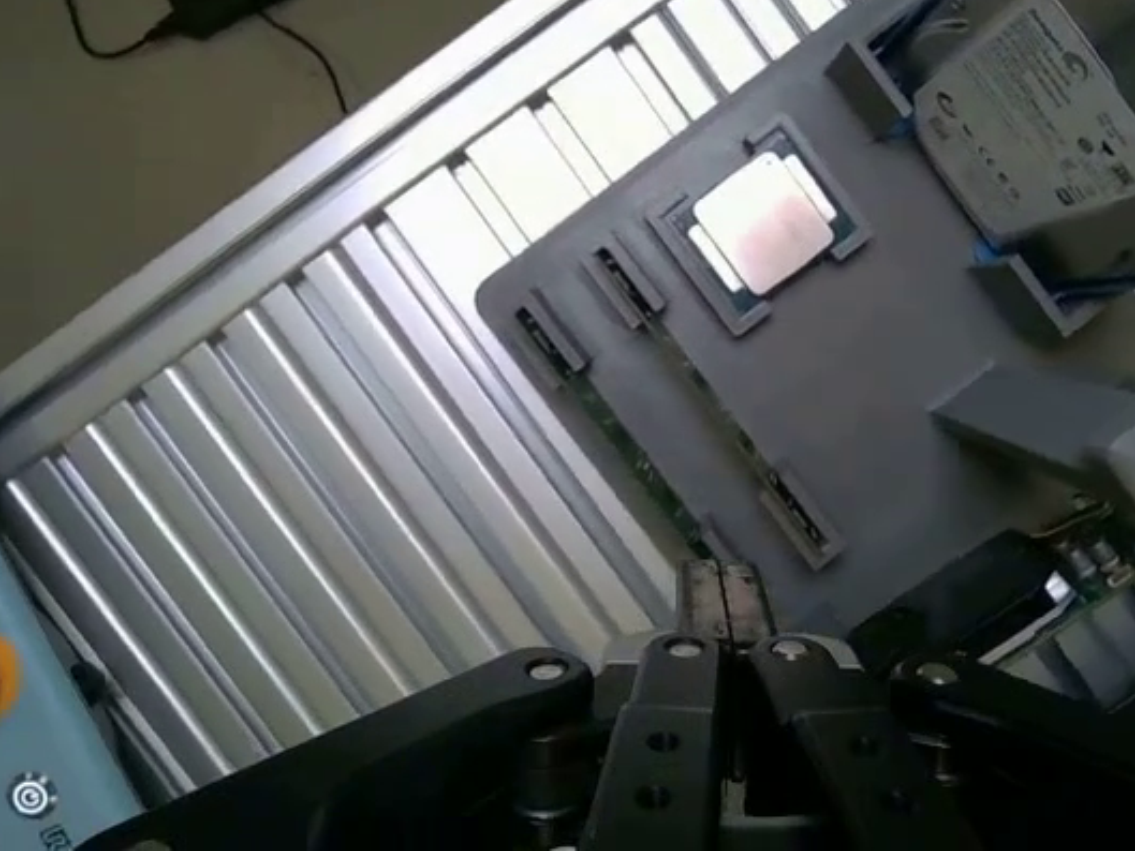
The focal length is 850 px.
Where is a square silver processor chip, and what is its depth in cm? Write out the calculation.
Position in the image: (762, 228)
Opposite edges: (711, 263), (818, 184)
Size in the image = sqrt((818 - 711)^2 + (263 - 184)^2) = 133 px
True size: about 4.9 cm
Distance = focal length * true size / size in the image = 850 * 4.9 / 133 = 31.3 cm
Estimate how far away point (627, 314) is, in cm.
29.9
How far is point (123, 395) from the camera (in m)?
0.338
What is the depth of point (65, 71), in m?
1.222
